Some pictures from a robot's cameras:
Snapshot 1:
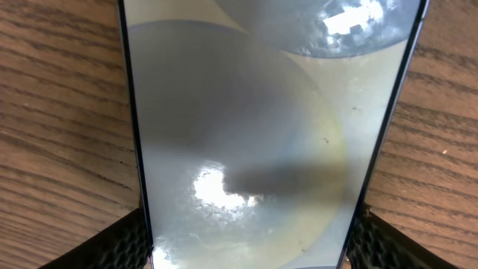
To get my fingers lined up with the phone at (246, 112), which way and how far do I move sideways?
Right 3 millimeters.

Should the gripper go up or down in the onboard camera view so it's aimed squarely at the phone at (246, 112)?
Up.

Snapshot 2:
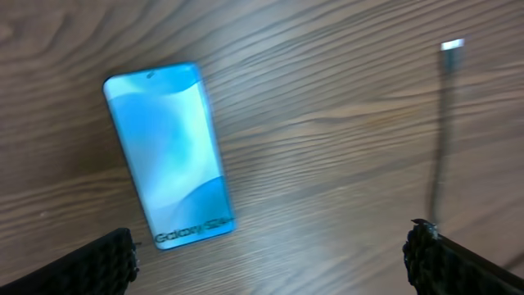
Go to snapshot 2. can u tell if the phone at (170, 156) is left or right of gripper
Left.

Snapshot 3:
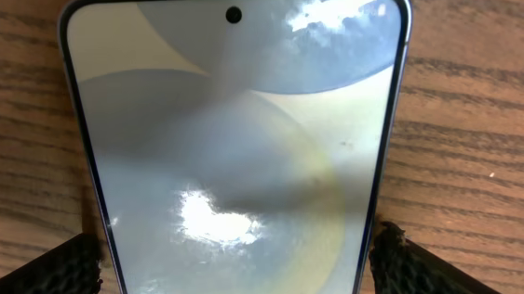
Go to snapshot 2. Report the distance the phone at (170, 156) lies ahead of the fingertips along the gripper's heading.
Approx. 127 millimeters.

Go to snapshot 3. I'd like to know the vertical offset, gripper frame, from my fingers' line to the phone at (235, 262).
Down 4 millimeters.

